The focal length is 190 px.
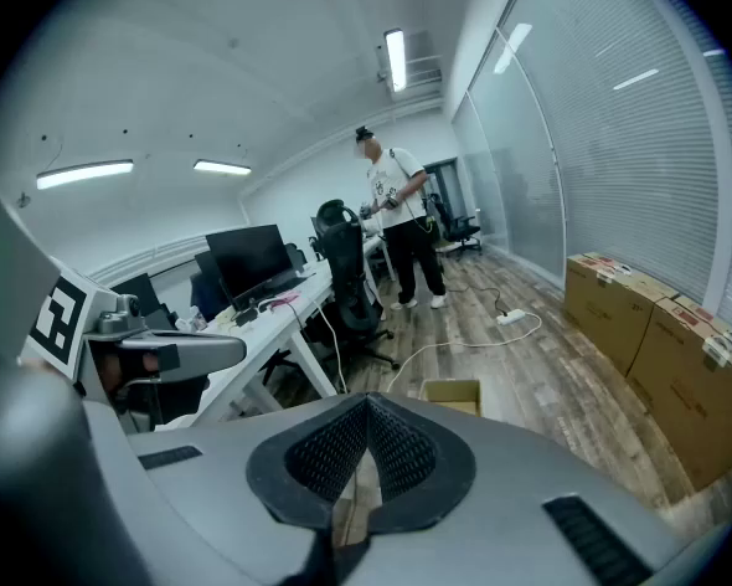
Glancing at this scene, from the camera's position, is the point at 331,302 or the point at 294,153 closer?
the point at 331,302

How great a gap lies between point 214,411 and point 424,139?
423.9 cm

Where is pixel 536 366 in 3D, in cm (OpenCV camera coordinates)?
(97.3, 41.5, 79.3)

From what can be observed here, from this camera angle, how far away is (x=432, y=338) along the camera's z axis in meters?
1.404

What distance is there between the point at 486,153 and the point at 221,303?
3.238m

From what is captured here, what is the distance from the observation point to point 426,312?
70.32 inches

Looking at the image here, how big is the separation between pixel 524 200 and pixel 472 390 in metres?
1.983

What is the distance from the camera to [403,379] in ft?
3.728

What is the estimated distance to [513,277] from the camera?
1733 millimetres

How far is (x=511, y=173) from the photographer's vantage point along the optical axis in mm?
1534

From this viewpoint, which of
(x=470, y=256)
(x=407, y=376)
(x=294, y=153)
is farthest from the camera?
(x=294, y=153)

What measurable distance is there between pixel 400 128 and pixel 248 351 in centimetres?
410.7

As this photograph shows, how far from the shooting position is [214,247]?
2.601 ft

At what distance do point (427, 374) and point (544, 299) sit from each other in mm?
1225

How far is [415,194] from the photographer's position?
1.506 m

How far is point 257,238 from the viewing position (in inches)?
43.28

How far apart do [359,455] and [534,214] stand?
7.591ft

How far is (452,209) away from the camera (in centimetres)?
354.0

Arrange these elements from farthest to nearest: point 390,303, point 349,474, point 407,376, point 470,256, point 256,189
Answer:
point 256,189 → point 470,256 → point 390,303 → point 407,376 → point 349,474

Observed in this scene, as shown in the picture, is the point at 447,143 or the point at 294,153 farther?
the point at 294,153

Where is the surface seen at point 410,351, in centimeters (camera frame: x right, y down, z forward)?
(33.2, 44.6, 135.3)

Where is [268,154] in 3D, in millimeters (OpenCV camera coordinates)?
(-2119, -3004, 3320)
